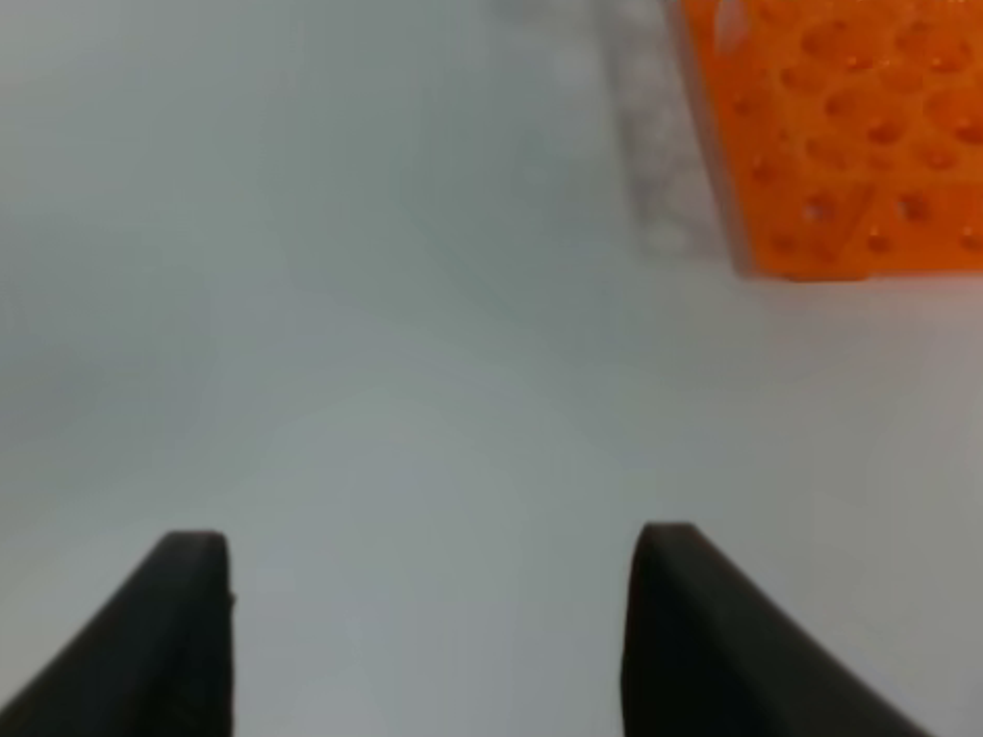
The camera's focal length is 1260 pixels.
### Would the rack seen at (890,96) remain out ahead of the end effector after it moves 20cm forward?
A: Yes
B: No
A

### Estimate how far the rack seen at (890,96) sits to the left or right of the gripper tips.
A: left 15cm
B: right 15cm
B

